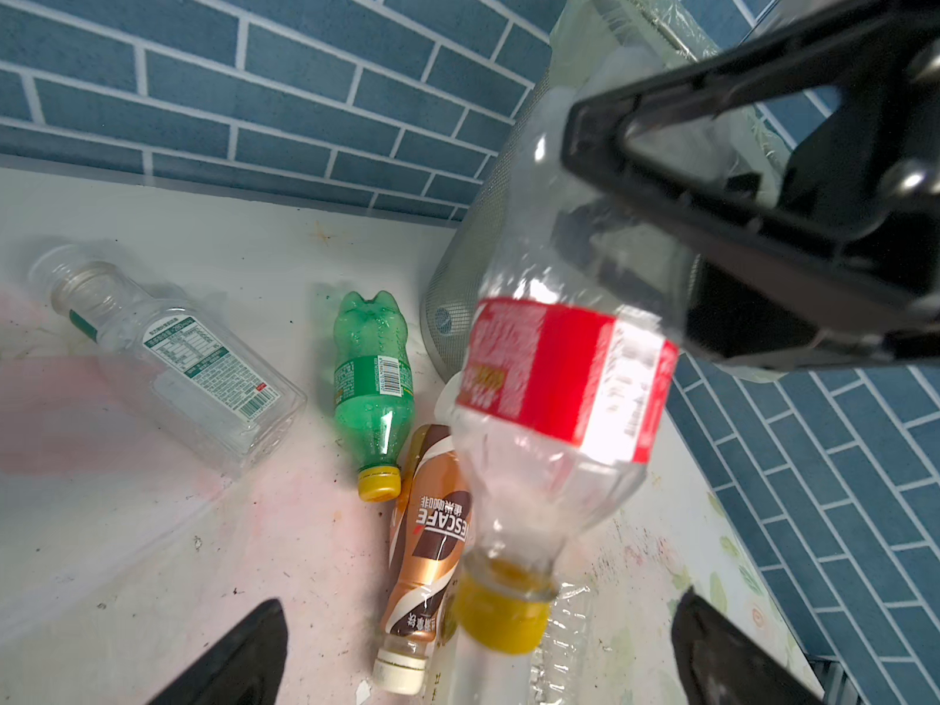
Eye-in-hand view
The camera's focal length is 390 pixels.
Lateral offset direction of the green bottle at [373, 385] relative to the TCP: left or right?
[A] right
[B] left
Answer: B
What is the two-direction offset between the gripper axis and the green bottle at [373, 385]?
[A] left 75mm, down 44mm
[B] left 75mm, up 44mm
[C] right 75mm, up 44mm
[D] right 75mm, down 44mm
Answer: A
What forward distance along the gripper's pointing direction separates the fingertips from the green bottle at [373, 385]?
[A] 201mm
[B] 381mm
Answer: A
